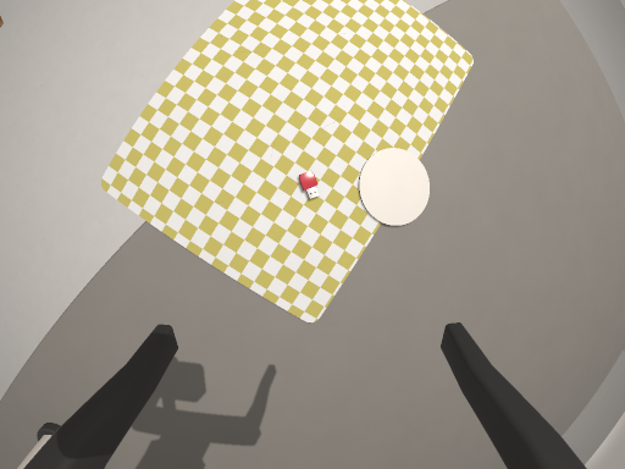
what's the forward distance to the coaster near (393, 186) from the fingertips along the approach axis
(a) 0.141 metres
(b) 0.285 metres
b
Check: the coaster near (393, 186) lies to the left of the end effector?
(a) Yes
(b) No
b
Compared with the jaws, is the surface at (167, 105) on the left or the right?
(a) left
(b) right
a
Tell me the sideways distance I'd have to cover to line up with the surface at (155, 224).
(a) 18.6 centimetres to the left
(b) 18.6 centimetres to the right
a
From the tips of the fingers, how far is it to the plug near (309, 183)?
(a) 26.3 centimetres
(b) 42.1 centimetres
a
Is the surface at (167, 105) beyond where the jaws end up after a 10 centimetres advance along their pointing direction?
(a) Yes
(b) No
a
